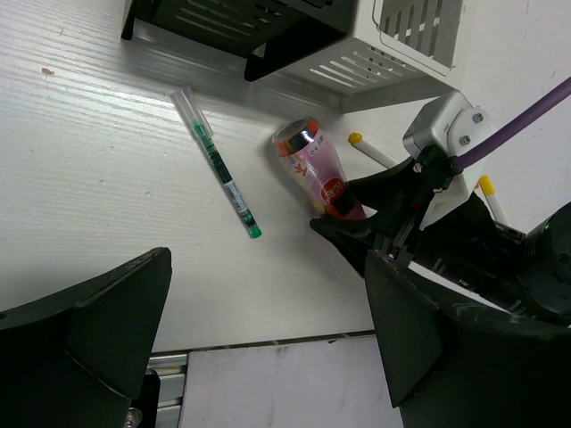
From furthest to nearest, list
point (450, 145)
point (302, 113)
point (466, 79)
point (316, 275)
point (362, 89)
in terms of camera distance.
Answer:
1. point (466, 79)
2. point (316, 275)
3. point (302, 113)
4. point (362, 89)
5. point (450, 145)

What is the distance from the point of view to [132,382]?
11.3 centimetres

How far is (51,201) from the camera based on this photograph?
0.803 ft

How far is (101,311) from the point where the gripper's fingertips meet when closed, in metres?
0.071

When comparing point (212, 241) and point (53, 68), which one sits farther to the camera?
point (212, 241)

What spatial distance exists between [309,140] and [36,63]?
0.200 meters

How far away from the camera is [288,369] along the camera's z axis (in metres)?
0.362

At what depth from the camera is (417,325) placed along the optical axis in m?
0.093

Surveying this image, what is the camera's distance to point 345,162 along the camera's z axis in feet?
1.218

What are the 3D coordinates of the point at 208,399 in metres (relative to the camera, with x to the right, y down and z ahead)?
(-0.065, 0.168, 0.320)

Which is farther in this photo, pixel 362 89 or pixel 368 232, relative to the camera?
pixel 362 89

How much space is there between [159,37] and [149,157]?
91 millimetres

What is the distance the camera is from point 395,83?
0.284 m

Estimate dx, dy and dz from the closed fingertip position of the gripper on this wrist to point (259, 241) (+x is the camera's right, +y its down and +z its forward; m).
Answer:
(-0.013, 0.006, 0.181)

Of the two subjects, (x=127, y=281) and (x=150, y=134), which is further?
(x=150, y=134)

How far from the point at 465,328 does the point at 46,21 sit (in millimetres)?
293

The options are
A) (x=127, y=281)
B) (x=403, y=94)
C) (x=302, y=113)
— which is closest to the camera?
(x=127, y=281)

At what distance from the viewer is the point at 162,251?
14.3 cm

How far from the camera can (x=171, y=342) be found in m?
0.301

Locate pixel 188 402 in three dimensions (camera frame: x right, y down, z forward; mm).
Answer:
(-81, 166, 312)

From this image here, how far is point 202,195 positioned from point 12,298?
0.502ft

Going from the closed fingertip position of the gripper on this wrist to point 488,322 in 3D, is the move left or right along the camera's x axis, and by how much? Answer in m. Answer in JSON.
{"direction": "right", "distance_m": 0.049}

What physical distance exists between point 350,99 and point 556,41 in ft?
1.496

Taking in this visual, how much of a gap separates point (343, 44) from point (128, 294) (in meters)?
0.185

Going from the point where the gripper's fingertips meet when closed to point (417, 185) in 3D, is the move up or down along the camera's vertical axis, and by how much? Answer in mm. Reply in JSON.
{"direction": "up", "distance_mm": 40}

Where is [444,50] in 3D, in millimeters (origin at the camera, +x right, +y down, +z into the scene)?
(119, -119, 248)

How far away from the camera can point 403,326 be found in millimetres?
103
